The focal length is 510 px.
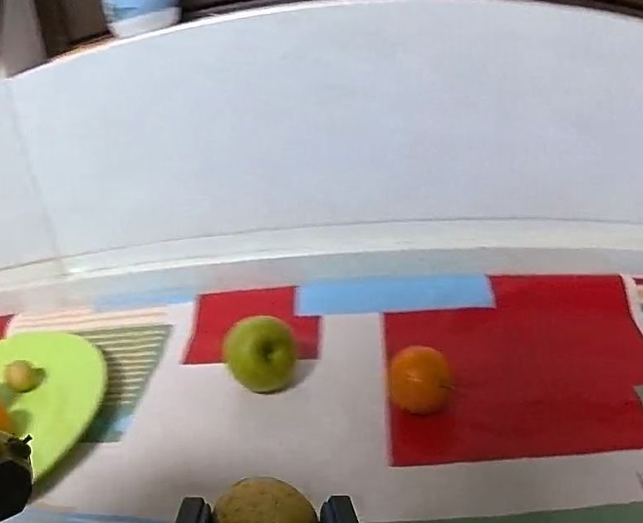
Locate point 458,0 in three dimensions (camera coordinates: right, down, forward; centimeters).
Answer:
(10.8, -20.6, 35.2)

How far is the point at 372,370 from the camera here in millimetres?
347

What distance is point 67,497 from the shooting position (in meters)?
0.25

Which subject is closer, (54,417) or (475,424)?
(475,424)

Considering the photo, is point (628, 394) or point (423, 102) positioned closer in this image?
point (628, 394)

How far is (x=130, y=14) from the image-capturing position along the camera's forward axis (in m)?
0.37

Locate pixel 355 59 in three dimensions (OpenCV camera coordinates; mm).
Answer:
(29, -158, 378)

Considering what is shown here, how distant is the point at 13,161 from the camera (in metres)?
0.41

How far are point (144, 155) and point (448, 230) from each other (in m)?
0.26

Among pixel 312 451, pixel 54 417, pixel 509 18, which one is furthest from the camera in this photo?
pixel 509 18

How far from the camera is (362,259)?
43.0cm

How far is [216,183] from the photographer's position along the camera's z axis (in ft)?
1.40

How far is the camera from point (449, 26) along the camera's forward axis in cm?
36.1

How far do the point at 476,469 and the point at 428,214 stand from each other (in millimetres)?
229

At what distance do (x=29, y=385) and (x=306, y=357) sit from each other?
222 mm

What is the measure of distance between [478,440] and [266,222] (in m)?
0.25

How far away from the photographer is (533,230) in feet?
1.39

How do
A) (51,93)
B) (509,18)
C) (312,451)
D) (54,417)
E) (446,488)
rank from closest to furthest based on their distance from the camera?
(446,488)
(312,451)
(54,417)
(509,18)
(51,93)

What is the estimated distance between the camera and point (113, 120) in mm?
402

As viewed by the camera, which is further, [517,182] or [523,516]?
[517,182]

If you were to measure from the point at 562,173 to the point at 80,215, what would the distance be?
0.43 metres

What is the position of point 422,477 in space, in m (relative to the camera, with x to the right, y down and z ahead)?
(0.057, 0.114, 0.256)

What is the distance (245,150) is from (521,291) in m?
0.25
